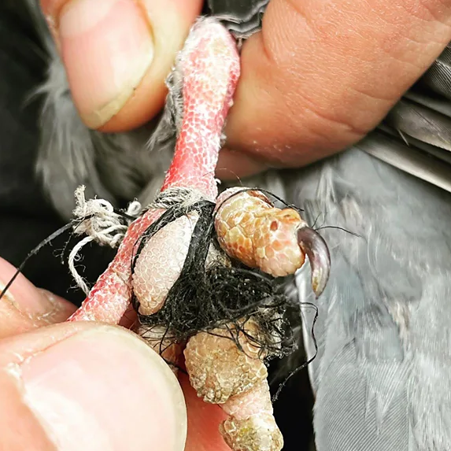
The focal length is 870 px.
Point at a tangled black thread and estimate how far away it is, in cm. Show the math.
Position in the image: (221, 293)
Opposite edges: (142, 234), (295, 349)
Size in pixels = √((295 − 142)² + (349 − 234)²) = 191 px
Real size ≈ 1.9 cm
Depth = focal length × real size ÷ size in pixels = 870 × 1.9 ÷ 191 = 8.7 cm
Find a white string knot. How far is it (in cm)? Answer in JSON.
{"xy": [97, 227], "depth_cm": 9.5}
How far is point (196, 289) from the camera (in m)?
0.09
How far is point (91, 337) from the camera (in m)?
0.08
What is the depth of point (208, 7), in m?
0.10
